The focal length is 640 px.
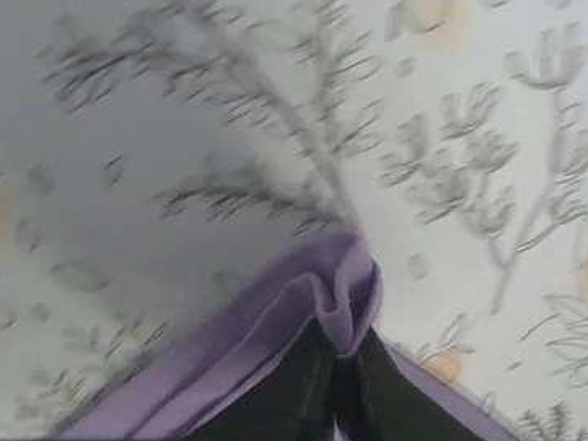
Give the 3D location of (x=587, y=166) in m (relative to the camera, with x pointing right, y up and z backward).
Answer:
(0.069, 0.013, -0.146)

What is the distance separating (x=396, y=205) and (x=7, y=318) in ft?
0.276

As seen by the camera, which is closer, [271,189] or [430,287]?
[271,189]

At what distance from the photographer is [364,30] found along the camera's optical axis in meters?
0.120

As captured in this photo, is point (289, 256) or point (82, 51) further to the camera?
point (289, 256)

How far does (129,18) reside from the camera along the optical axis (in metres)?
0.112

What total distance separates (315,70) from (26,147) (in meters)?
0.054

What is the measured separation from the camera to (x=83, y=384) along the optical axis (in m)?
0.144

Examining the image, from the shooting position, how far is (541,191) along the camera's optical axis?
0.480 feet

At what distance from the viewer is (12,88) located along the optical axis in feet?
0.371

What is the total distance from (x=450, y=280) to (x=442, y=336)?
17 mm

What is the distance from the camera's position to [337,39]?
12.0 centimetres

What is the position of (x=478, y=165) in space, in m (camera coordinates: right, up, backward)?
(0.041, 0.012, -0.139)

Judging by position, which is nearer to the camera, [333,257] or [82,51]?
[82,51]

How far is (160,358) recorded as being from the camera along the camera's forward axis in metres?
0.145

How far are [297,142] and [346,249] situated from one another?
0.028 meters

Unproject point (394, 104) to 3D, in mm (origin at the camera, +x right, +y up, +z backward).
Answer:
(20, 23, -129)

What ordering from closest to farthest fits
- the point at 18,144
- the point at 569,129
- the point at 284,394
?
the point at 284,394 → the point at 18,144 → the point at 569,129

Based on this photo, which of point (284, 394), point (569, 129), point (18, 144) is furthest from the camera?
point (569, 129)

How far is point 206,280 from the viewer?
138 millimetres

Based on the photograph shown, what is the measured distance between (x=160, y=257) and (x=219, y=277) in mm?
13

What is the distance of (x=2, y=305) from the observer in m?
0.131
